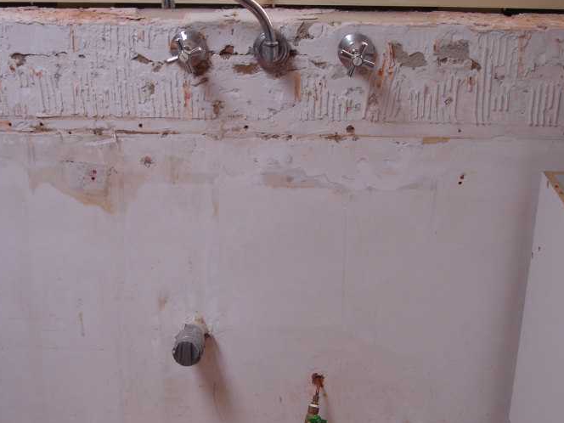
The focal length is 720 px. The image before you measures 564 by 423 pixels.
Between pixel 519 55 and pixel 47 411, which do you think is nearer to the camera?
pixel 519 55

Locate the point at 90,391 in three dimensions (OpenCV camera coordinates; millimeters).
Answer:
(-404, 379, 1500)

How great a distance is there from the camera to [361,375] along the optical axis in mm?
1473

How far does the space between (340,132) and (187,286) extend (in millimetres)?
423

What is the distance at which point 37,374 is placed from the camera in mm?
1486

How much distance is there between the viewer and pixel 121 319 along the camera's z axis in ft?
4.74

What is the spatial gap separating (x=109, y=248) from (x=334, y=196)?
1.46 ft

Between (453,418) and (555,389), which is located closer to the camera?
(555,389)

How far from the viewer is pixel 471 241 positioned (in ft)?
4.51

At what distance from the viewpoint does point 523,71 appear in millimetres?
1272

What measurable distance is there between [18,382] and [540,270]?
3.50 feet

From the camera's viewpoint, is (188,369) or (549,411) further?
(188,369)

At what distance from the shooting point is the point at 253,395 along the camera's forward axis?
149cm

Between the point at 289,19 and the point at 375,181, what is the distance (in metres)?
0.33

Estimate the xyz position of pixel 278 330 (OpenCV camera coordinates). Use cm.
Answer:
(-1, 24, 144)

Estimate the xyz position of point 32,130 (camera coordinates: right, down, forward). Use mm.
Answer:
(-455, -147, 1326)

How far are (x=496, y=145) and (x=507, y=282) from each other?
0.90 ft

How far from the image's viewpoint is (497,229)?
53.7 inches

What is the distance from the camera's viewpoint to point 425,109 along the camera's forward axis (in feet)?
4.26

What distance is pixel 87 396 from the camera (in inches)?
59.2

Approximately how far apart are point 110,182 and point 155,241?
0.14 metres
